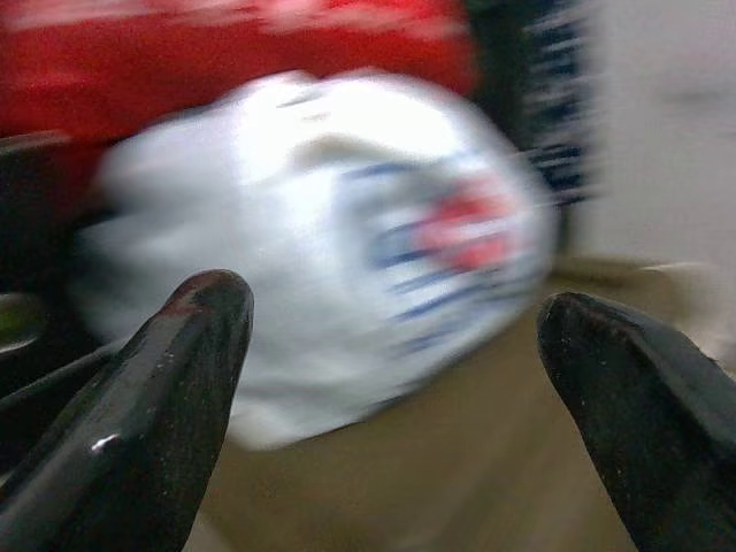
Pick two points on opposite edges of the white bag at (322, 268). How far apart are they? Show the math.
Real size ≈ 22.6 cm
Edges: (232, 94), (389, 398)
Size in pixels = sqrt((389 - 232)^2 + (398 - 94)^2) = 342 px
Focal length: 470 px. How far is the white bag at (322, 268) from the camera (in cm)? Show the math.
Distance = focal length * real size / size in pixels = 470 * 22.6 / 342 = 31.1 cm
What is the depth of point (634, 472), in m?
0.071
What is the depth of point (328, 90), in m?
0.327
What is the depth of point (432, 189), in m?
0.311
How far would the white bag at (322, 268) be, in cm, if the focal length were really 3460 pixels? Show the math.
Distance = focal length * real size / size in pixels = 3460 * 22.6 / 342 = 228.6 cm
